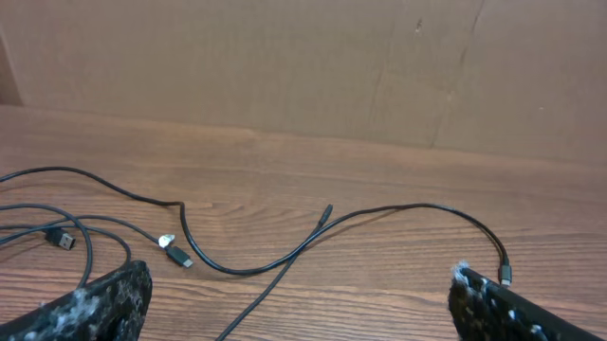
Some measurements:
### Does the end effector need a leftward or rightward shift to align with the small plug near (60, 238)? Tell me briefly.
My answer: left.

### how far do I still have to push forward to be even with the small plug near (60, 238)
Tell me briefly.
Approximately 17.0 cm.

